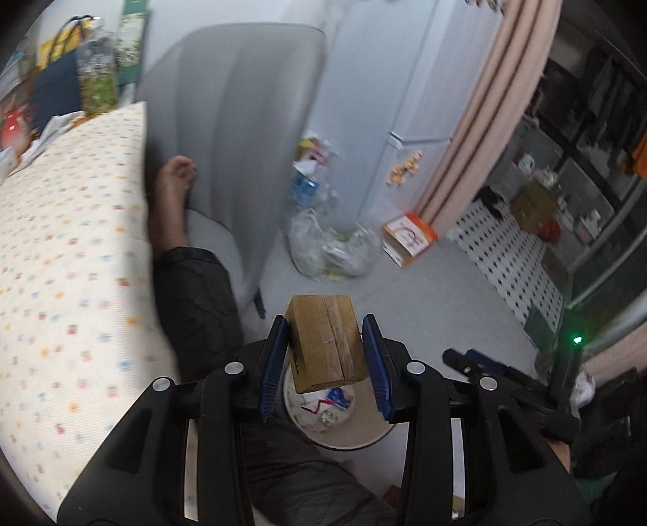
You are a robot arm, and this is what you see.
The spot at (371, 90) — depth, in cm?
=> 71.9
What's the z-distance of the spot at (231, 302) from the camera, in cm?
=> 41.8
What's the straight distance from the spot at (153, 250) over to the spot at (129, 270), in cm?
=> 30.8
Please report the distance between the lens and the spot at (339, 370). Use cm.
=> 10.4
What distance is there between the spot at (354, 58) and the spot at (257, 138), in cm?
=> 66.3
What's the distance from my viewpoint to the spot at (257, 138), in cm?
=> 36.1
